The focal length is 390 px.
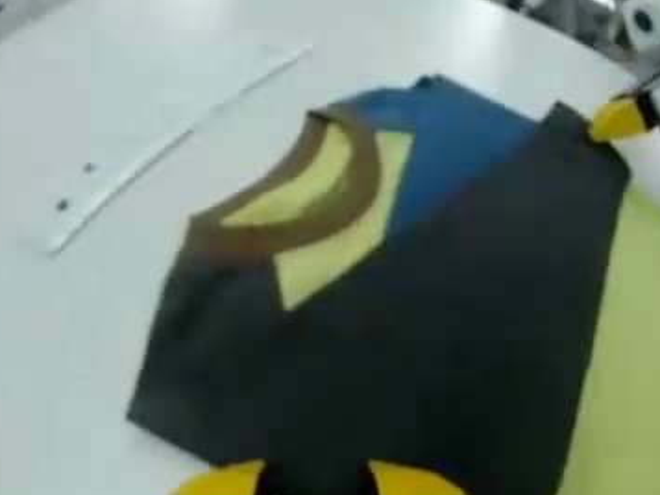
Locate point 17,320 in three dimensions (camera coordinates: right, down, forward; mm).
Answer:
(-166, 33, 158)

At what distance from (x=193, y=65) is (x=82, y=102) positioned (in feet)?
0.35

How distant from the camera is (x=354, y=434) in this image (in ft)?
0.45

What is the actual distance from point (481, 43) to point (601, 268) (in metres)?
0.34

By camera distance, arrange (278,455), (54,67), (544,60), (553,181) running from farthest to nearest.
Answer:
(544,60) → (54,67) → (553,181) → (278,455)

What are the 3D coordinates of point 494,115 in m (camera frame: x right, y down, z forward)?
(0.132, -0.110, 0.286)

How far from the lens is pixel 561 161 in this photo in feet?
0.84

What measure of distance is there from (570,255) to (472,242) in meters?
0.07

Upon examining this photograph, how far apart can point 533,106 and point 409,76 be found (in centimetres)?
12.3

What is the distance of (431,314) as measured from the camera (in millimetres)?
173

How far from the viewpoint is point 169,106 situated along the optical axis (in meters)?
0.28

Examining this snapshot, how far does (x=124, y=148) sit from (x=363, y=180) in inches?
6.44

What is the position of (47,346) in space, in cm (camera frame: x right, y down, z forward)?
(-13.9, 4.4, 15.3)

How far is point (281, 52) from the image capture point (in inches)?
13.30

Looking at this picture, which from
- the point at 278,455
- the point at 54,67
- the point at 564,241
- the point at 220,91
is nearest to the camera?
the point at 278,455

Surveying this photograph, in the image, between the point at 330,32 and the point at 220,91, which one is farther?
the point at 330,32

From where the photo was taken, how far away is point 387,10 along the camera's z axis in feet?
1.48

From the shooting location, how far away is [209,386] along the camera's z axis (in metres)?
0.15

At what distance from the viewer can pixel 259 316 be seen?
0.17 m

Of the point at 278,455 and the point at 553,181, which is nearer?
the point at 278,455

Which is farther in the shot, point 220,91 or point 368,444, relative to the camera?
point 220,91

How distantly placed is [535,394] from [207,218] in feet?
0.60

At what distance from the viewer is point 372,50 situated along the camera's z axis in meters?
0.35
